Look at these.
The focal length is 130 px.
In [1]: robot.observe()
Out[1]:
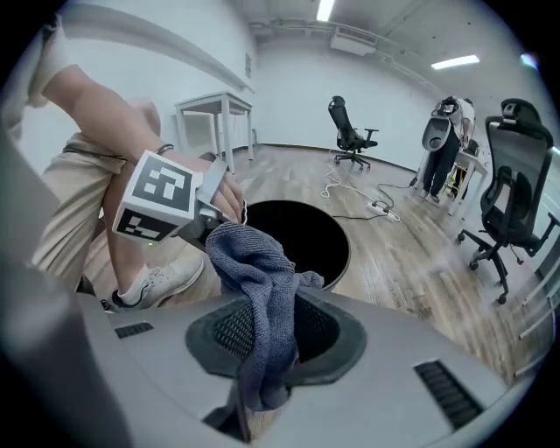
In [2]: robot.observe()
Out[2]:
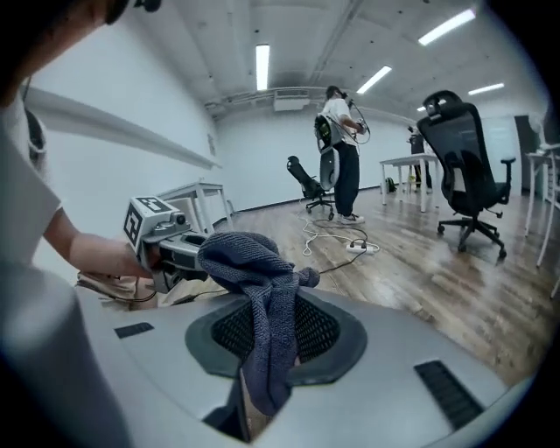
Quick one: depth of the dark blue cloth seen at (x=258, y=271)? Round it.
9 cm
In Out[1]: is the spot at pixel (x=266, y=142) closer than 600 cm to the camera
yes
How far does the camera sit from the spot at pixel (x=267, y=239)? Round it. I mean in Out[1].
10 cm
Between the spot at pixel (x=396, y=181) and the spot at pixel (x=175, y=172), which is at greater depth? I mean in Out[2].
the spot at pixel (x=396, y=181)
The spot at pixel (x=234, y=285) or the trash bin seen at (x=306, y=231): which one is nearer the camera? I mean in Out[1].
the spot at pixel (x=234, y=285)
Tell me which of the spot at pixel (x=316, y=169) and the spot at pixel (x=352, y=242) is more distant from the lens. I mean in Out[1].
the spot at pixel (x=316, y=169)
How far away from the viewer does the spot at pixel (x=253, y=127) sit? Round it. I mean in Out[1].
310 cm
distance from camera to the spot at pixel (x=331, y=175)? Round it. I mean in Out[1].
141 cm
